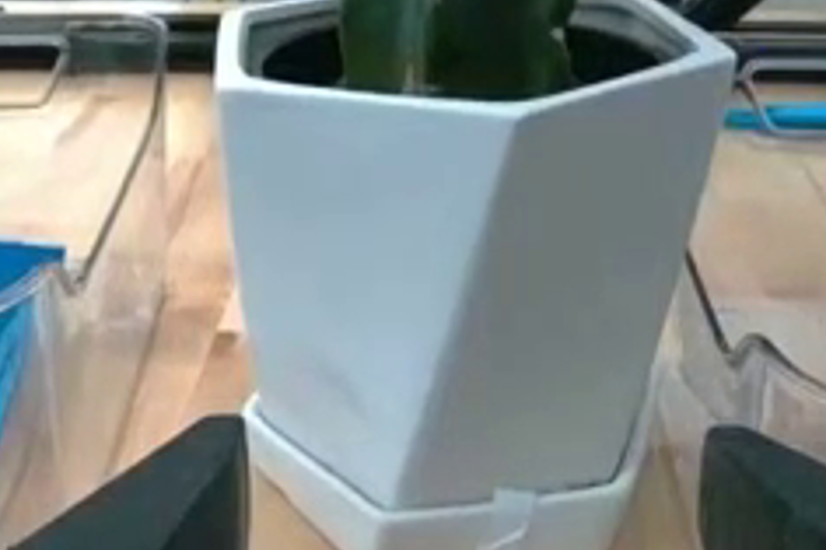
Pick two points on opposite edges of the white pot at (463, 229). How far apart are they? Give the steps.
Actual size ≈ 11.7 cm
Edge pixels: (242, 288), (672, 283)
Apparent size = √((672 − 242)² + (288 − 283)²) = 430 px
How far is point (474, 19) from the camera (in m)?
0.272
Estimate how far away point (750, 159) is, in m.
0.589
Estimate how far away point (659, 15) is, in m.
0.325
